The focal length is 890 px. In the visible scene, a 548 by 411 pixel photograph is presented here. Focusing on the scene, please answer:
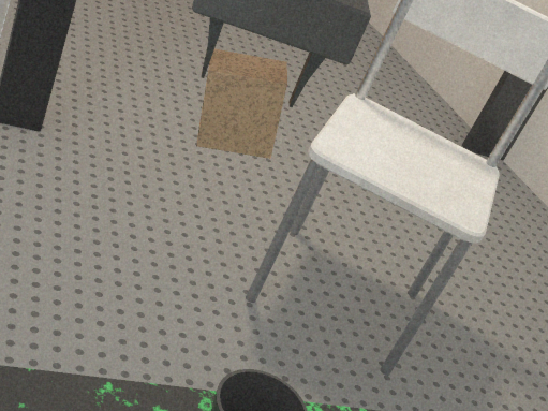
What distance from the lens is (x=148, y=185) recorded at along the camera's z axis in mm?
2479

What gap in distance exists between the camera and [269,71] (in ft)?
2.68

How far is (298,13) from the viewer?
0.76 meters

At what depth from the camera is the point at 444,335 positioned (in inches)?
95.59

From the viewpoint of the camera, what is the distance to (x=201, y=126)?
32.51 inches

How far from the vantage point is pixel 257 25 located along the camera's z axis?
30.12 inches

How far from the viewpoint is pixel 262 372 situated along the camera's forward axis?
743mm
